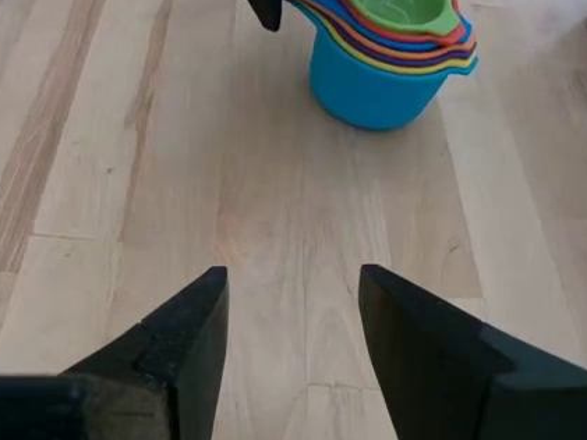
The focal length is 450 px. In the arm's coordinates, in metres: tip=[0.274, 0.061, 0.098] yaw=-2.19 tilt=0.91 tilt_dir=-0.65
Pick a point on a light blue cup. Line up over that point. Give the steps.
Light blue cup: pixel (372, 98)
Where the gripper would land: (263, 374)
Gap right in the image ≈ 0.063 m
Gap up in the image ≈ 0.146 m
Image right, in the arm's axes = (cos(yaw), sin(yaw)) = (cos(-2.19), sin(-2.19)) = (-0.580, -0.814)
Image up, in the arm's axes = (-sin(yaw), cos(yaw)) = (0.814, -0.580)
Move = gap right × image right + gap up × image up = 0.063 × (-0.580, -0.814) + 0.146 × (0.814, -0.580) = (0.082, -0.136) m
Target = tip + move = (0.274, 0.061) + (0.082, -0.136) = (0.356, -0.075) m
Distance to move = √(0.082² + (-0.136)²) = 0.159 m
Lined up already (within 0.02 m)? 0.159 ≥ 0.02, so no
